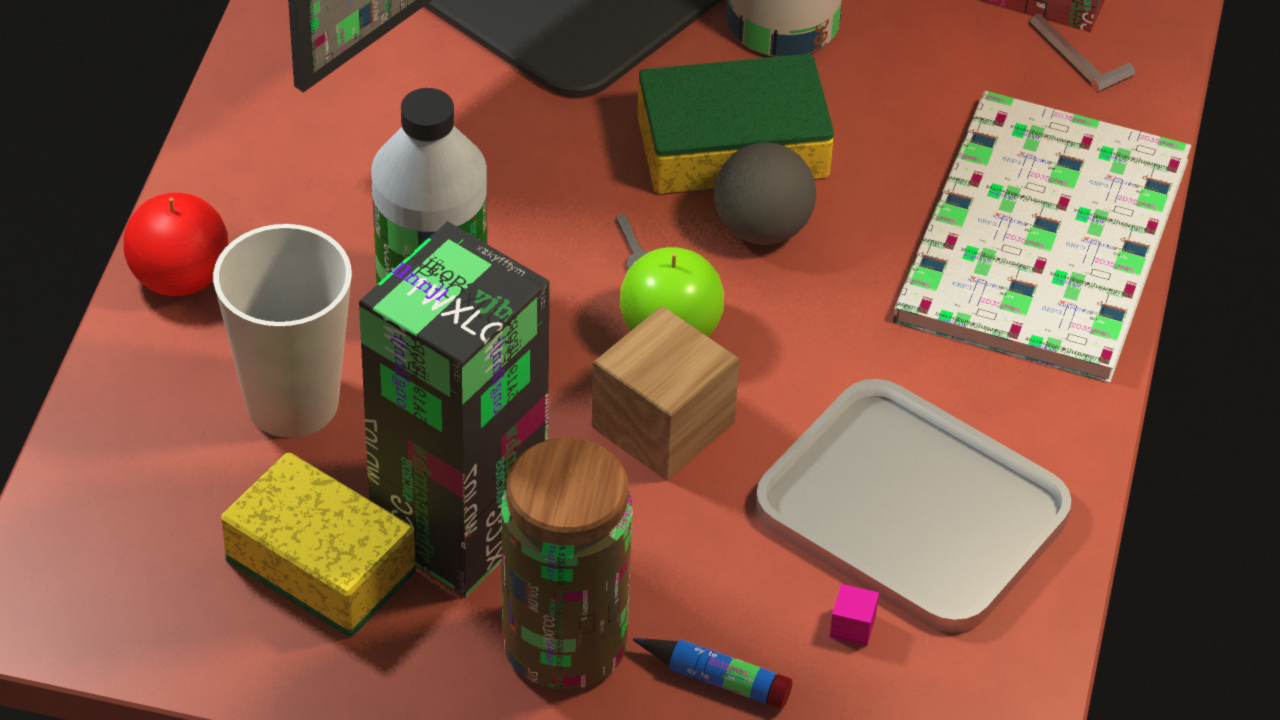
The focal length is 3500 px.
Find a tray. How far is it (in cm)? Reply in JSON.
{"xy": [913, 504], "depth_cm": 200.8}
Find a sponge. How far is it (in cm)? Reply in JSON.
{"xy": [730, 116], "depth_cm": 215.7}
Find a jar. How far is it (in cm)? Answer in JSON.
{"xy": [565, 563], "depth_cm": 182.8}
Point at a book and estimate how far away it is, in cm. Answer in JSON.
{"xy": [1043, 236], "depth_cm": 213.4}
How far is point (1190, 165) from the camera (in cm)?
219.7
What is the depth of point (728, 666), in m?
1.912
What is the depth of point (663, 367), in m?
1.997
